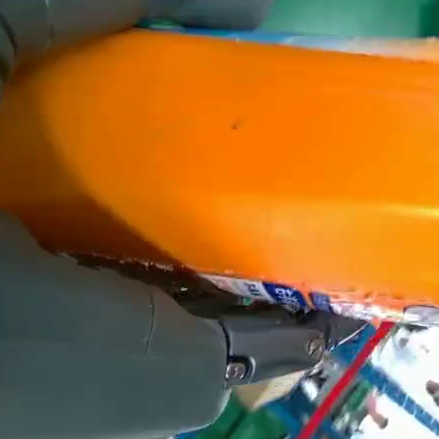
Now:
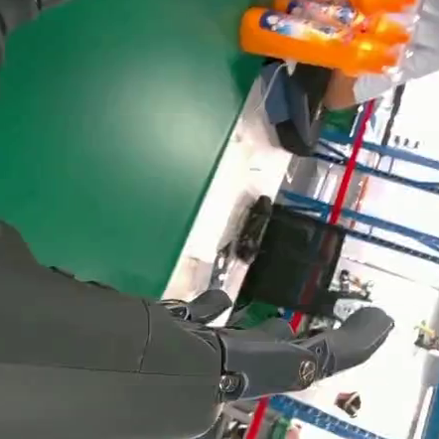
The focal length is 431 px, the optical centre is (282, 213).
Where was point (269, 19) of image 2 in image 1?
out of view
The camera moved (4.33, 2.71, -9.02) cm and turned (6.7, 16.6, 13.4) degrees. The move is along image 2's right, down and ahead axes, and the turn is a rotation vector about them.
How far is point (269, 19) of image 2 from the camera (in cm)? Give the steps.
In image 1: out of view, so can't triangulate
Depth by eye: about 74.1 cm
